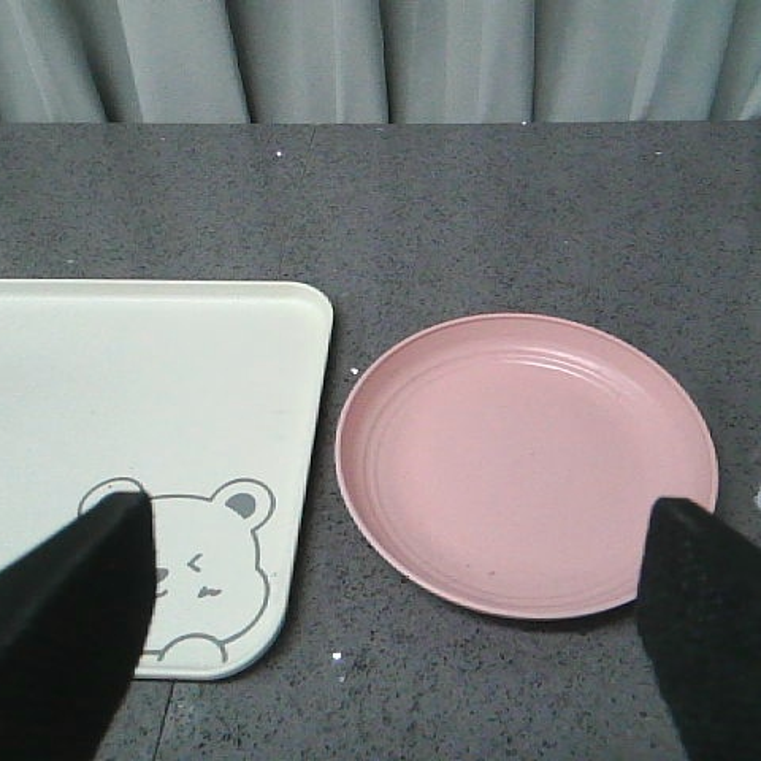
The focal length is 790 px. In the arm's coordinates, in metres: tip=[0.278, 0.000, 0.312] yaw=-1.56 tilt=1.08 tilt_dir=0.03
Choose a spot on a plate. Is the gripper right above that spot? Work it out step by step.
Plate: at (509, 444)
Going straight down, the gripper lands: below the image
Error right in the image ≈ 0.054 m
Error up in the image ≈ 0.198 m
Image right, in the arm's axes = (cos(yaw), sin(yaw)) = (cos(-1.56), sin(-1.56)) = (0.011, -1.000)
Image up, in the arm's axes = (-sin(yaw), cos(yaw)) = (1.000, 0.011)
Move = error right × image right + error up × image up = 0.054 × (0.011, -1.000) + 0.198 × (1.000, 0.011) = (0.199, -0.052) m
New position = tip + move = (0.278, 0.000) + (0.199, -0.052) = (0.477, -0.052) m
Distance to move = √(0.199² + (-0.052)²) = 0.206 m
Lined up (within 0.02 m)? 0.206 ≥ 0.02, so no
